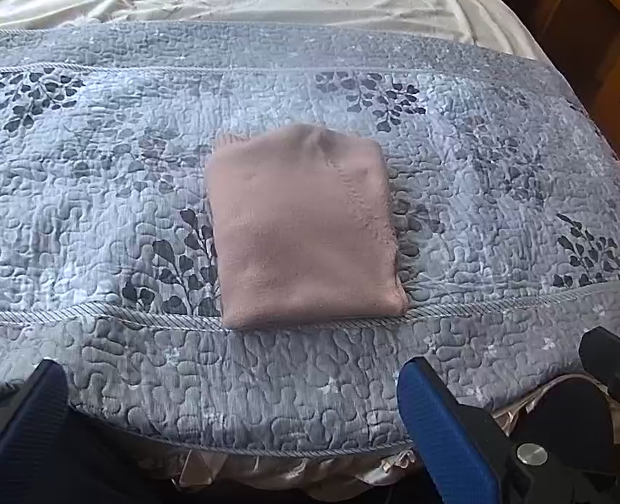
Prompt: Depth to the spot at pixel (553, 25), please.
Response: about 1.951 m

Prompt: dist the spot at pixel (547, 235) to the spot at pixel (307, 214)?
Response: about 0.401 m

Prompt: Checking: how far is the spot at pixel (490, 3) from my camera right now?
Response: about 1.133 m

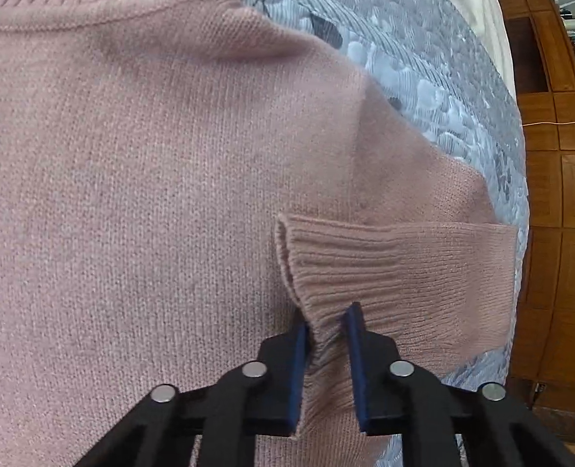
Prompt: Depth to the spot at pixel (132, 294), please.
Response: about 0.090 m

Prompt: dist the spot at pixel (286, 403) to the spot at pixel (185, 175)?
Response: about 0.078 m

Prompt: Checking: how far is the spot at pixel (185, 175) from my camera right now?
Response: about 0.099 m

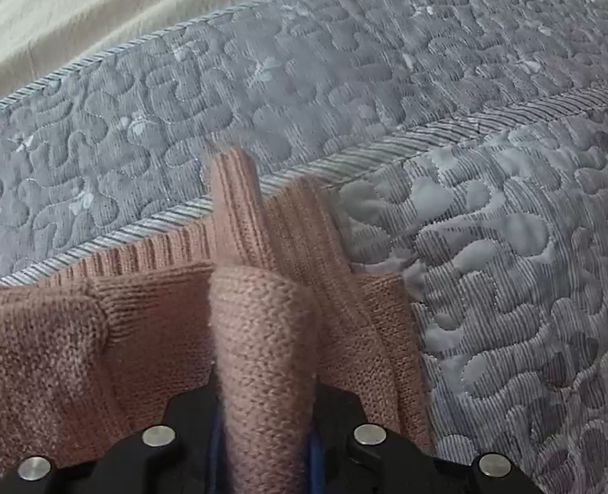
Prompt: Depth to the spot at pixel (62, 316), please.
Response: about 0.111 m

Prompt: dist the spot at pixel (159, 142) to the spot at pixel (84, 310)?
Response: about 0.140 m

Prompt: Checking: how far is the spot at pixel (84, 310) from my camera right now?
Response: about 0.114 m

